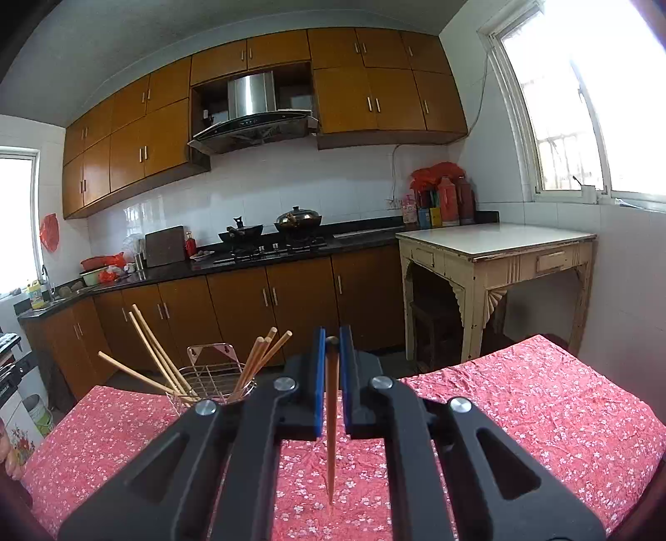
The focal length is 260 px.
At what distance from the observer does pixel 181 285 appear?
134.2cm

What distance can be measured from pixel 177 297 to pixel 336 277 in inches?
38.64

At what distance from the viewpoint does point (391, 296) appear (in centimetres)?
147.1

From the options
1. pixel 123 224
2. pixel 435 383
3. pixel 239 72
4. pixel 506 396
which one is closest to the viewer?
pixel 506 396

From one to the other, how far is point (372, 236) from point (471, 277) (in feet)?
3.225

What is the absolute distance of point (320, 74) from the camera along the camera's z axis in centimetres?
132.2

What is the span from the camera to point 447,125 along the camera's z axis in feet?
4.812

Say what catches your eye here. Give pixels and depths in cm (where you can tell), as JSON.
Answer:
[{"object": "cream side table", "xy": [491, 258], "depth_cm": 63.3}, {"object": "holder", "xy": [212, 379]}]

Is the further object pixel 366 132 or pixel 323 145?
pixel 323 145

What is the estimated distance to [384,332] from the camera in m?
1.524

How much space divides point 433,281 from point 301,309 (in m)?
0.780

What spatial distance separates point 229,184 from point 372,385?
1.999m

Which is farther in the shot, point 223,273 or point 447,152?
point 447,152

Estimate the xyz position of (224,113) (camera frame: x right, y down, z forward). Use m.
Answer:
(-0.863, -1.263, 1.634)

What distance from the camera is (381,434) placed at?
0.217 feet

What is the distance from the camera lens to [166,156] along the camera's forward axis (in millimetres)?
1342

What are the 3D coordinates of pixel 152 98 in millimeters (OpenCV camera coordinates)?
(-1345, -1295, 1216)

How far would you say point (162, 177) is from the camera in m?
1.483
